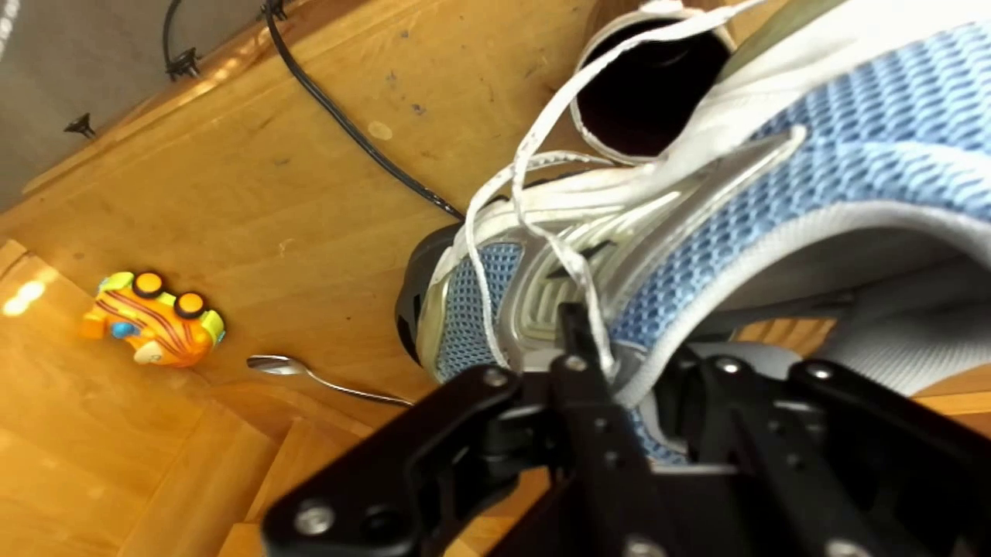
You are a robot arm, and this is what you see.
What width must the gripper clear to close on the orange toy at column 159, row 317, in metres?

~0.078 m

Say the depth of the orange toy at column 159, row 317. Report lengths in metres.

~0.573 m

